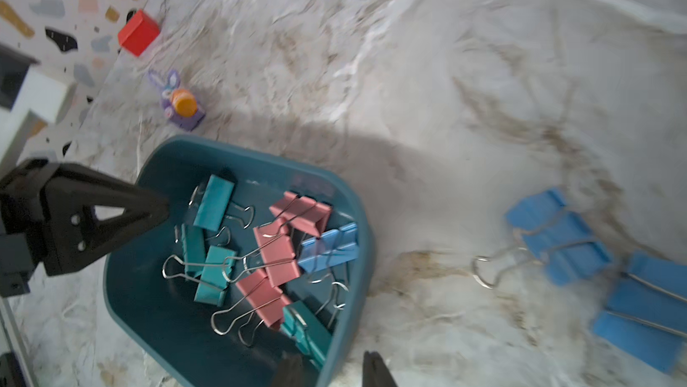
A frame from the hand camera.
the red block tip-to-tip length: 64 mm
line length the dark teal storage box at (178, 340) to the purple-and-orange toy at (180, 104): 239 mm
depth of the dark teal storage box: 244 mm
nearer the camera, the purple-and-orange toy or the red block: the purple-and-orange toy
